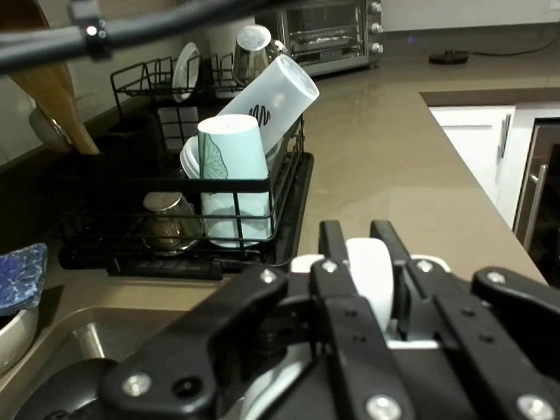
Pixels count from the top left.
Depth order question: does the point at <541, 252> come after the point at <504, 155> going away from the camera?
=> Yes.
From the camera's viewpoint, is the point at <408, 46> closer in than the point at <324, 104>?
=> No.
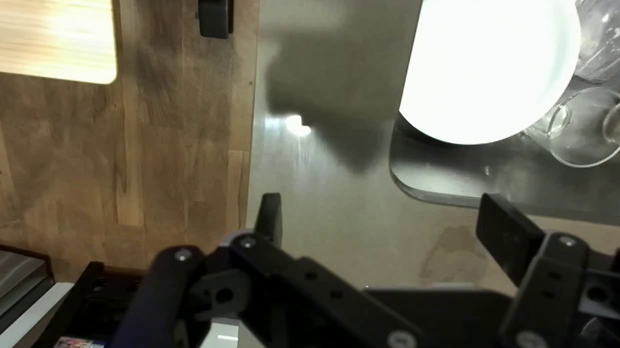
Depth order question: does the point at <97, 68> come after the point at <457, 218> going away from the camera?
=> Yes.
